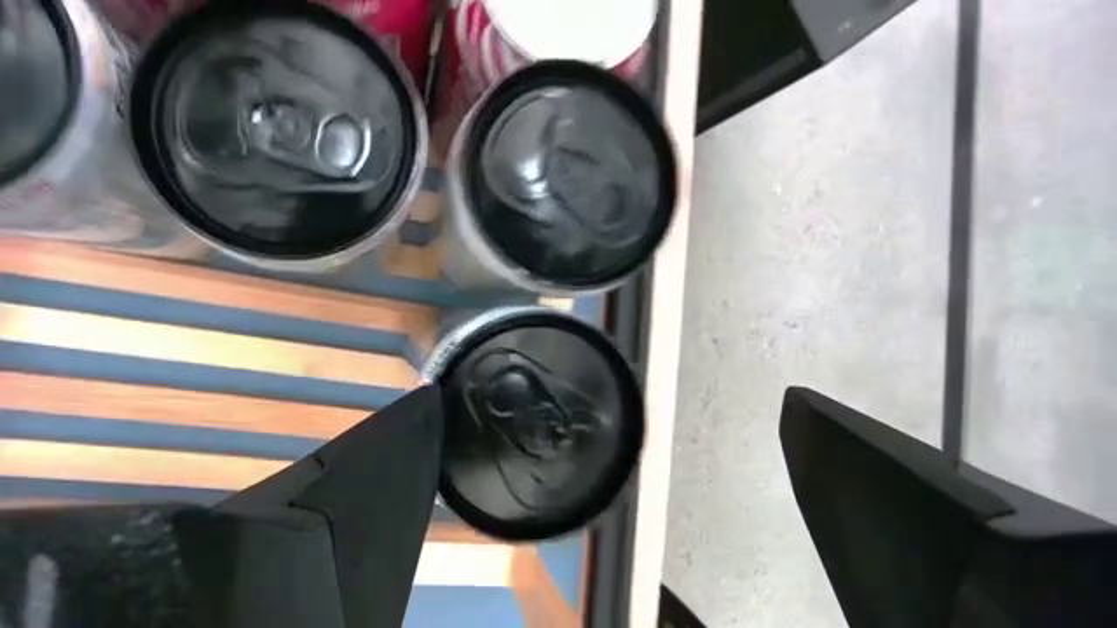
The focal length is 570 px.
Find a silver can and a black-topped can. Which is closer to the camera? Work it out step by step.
Silver can: at (75, 192), depth ≈ 11.0 cm
Black-topped can: at (561, 159), depth ≈ 13.0 cm
Compare the depths: 11.0 < 13.0
Closer to the camera: silver can
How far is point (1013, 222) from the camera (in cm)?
138.3
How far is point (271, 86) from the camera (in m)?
0.112
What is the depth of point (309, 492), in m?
0.065
